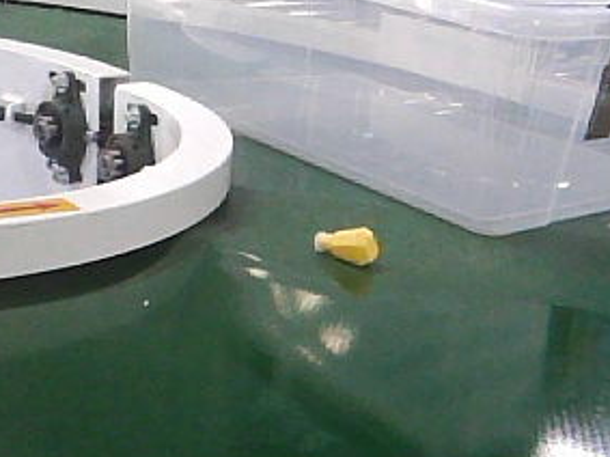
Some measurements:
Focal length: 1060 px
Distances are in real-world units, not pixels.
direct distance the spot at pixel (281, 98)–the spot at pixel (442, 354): 41.9 centimeters
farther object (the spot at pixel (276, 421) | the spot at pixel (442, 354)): the spot at pixel (442, 354)
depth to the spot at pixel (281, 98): 95.5 centimeters
